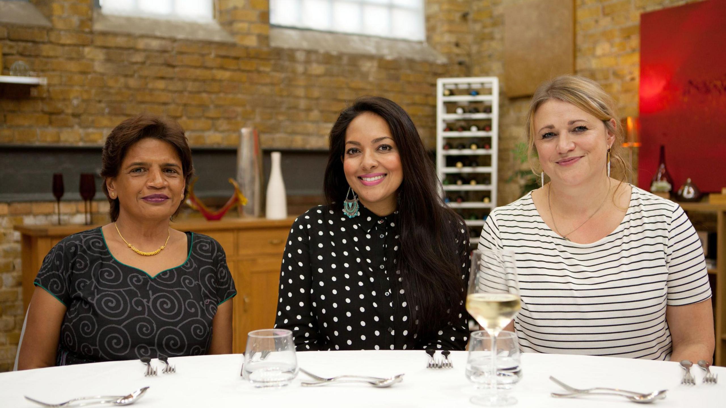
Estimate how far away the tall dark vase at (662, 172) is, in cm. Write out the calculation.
Opposite edges: (664, 145), (652, 192)
Actual size across the view ~ 34.5 cm
Size in pixels = sqrt((664 - 652)**2 + (192 - 145)**2) = 49 px
Focal length ~ 650 px
Depth = focal length * actual size / size in pixels = 650 * 34.5 / 49 = 457.7 cm
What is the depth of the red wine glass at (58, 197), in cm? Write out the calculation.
Opposite edges: (58, 172), (58, 224)
Actual size across the view ~ 34.4 cm
Size in pixels = 224 - 172 = 52 px
Depth = focal length * actual size / size in pixels = 650 * 34.4 / 52 = 430.0 cm
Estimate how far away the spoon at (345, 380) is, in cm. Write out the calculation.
Opposite edges: (301, 383), (402, 380)
Actual size across the view ~ 19.4 cm
Size in pixels = sqrt((402 - 301)**2 + (383 - 380)**2) = 101 px
Depth = focal length * actual size / size in pixels = 650 * 19.4 / 101 = 124.9 cm
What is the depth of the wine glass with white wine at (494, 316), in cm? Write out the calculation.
Opposite edges: (493, 249), (493, 406)
Actual size across the view ~ 26.2 cm
Size in pixels = 406 - 249 = 157 px
Depth = focal length * actual size / size in pixels = 650 * 26.2 / 157 = 108.5 cm
